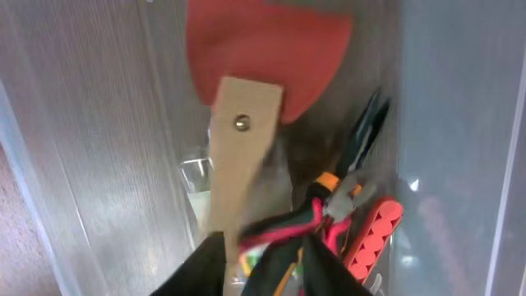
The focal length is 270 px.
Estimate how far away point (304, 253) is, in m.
0.088
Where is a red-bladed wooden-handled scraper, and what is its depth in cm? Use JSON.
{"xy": [265, 48], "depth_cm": 15.7}
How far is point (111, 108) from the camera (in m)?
0.191
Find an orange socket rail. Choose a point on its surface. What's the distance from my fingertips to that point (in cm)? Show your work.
Where the fingertips would meet: at (260, 245), depth ≈ 9.5 cm
Orange socket rail: at (384, 218), depth ≈ 18.8 cm
Forward = object depth − fingertip depth = 18.8 − 9.5 = 9.3 cm
Right of the fingertips ≈ 8.8 cm
Down from the fingertips ≈ 1.6 cm
Total distance = √(forward² + right² + down²) = √(9.3² + 8.8² + 1.6²) = 12.9 cm
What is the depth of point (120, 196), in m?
0.212
